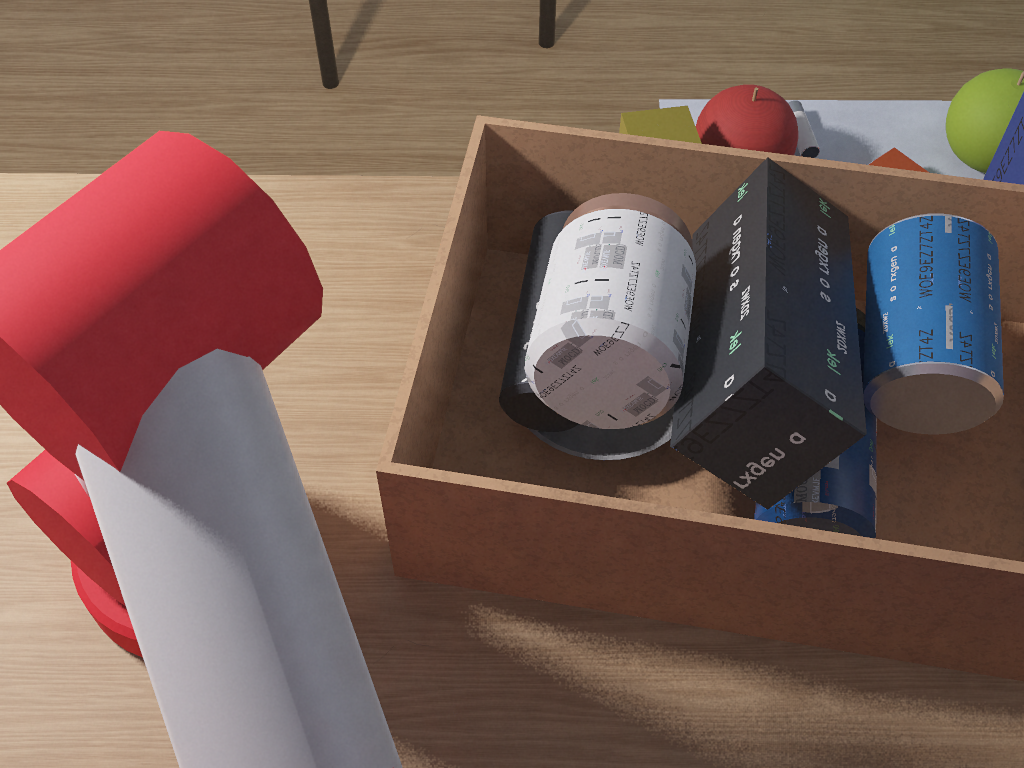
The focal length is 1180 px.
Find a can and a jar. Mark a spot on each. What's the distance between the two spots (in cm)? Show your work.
Can: pixel (933, 325), depth ≈ 64.4 cm
Jar: pixel (614, 314), depth ≈ 58.9 cm
Gap in the image plane ≈ 17.8 cm
Depth gap = 64.4 - 58.9 = 5.5 cm
Total distance = √(gap in the image plane² + depth gap²) = √(17.8² + 5.5²) = 18.6 cm
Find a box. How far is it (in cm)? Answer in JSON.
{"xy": [771, 340], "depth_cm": 57.6}
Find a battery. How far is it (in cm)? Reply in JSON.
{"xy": [805, 132], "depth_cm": 87.9}
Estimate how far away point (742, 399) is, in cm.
57.3
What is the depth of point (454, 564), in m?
0.662
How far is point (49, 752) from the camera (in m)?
0.630
